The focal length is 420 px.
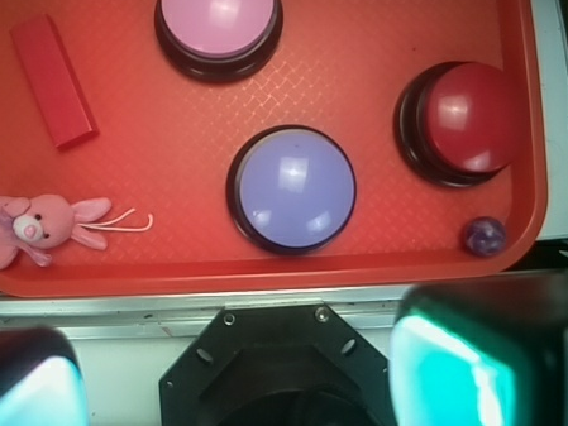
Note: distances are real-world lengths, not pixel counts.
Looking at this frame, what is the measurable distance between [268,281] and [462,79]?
18.3cm

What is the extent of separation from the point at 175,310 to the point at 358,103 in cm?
19.3

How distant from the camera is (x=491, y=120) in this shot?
0.275 meters

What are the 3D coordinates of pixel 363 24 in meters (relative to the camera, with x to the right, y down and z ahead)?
(0.058, -0.135, 0.299)

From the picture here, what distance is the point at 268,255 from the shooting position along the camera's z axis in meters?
0.291

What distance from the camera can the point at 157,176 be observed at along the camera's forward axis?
282mm

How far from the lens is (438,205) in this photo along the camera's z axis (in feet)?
1.000

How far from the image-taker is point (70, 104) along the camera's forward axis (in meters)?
0.264

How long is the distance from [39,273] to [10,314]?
0.038 meters

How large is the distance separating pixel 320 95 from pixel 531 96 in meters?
0.149

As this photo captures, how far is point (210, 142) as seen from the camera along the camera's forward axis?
0.286 metres

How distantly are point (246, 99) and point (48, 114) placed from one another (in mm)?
135

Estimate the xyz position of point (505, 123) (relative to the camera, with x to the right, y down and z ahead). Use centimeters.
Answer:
(14.5, -5.8, 27.7)

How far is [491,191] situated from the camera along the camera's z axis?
1.017 ft

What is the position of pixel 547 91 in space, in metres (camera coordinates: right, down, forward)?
(0.202, -0.092, 0.321)

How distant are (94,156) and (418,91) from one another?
0.737ft

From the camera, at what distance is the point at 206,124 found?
0.937 feet

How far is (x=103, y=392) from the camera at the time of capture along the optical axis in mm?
276
